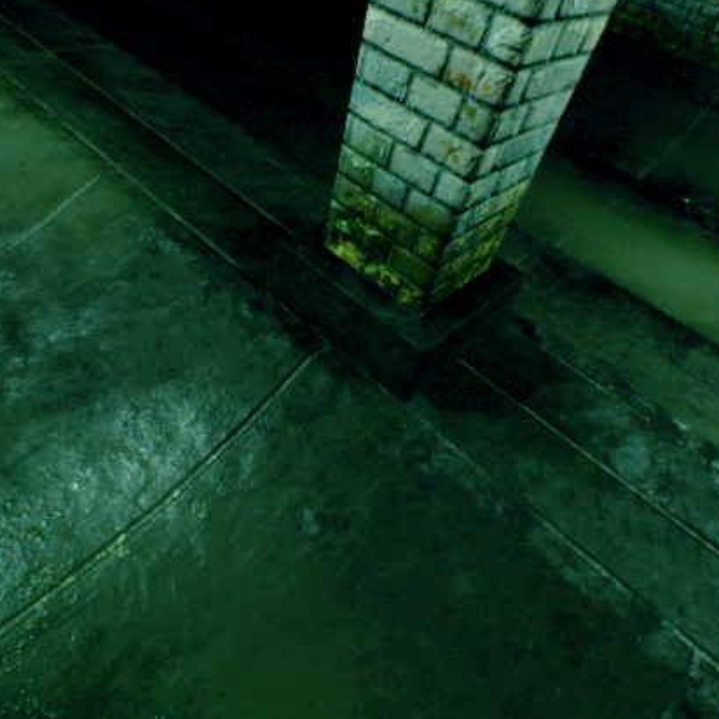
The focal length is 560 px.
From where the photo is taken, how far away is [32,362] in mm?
1889

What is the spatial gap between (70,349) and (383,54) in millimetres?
1401

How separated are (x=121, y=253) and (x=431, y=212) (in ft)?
4.07

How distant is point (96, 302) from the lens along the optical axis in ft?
6.53

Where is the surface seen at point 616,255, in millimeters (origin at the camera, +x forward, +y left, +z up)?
(3645, -1686, 700)

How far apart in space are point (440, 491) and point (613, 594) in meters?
0.48

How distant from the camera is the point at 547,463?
171cm

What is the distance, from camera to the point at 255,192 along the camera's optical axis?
2.38 m

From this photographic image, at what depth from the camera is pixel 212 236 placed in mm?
2106

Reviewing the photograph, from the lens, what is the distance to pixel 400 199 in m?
1.52

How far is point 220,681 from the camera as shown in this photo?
4.69 feet

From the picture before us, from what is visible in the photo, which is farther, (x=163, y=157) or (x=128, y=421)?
(x=163, y=157)

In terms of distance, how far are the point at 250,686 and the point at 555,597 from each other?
782 millimetres

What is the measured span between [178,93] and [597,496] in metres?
2.76

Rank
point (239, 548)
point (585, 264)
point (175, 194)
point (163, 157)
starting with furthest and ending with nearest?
point (585, 264) > point (163, 157) > point (175, 194) > point (239, 548)

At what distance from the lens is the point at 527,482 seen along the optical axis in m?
1.65

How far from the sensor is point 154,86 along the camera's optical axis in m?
2.88

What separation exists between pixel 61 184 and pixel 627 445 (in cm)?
235

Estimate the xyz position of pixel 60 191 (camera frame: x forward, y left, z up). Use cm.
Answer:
(222, 123, 70)

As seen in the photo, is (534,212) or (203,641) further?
(534,212)

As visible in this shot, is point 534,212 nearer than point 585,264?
No

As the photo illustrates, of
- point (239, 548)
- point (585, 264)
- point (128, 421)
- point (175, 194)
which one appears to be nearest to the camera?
point (239, 548)

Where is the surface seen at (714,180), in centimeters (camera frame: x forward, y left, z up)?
(448, -289, 148)
